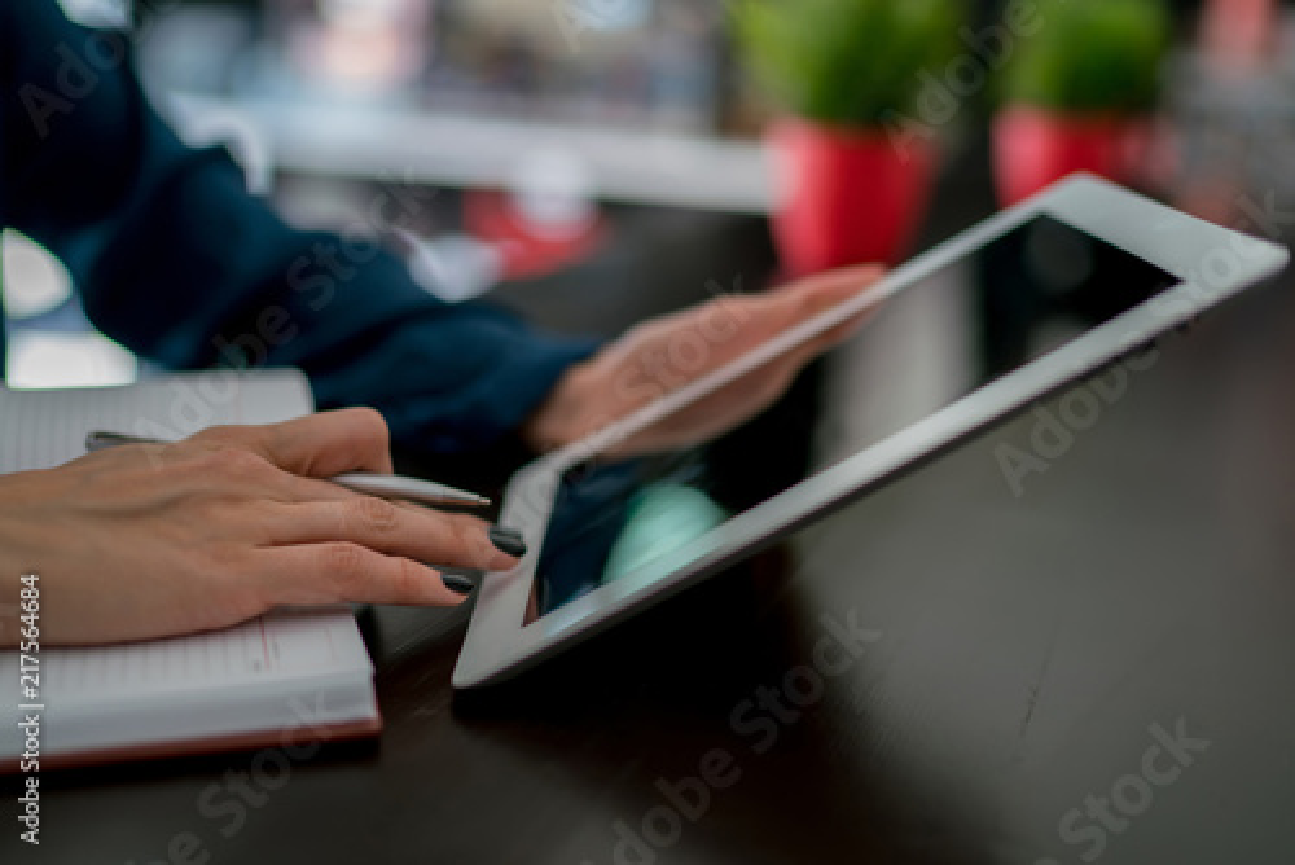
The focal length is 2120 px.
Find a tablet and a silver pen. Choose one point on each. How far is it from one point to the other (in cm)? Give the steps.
Tablet: at (858, 410), depth ≈ 58.9 cm
Silver pen: at (350, 477), depth ≈ 58.0 cm
Offset in the image plane ≈ 14.1 cm
Depth offset = 58.9 - 58.0 = 0.9 cm
Straight-line distance = √(offset in the image plane² + depth offset²) = √(14.1² + 0.9²) = 14.1 cm
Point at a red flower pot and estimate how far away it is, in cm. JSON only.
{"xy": [845, 195], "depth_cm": 107.3}
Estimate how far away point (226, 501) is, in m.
0.539
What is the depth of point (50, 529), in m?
0.520
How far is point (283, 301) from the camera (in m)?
0.798
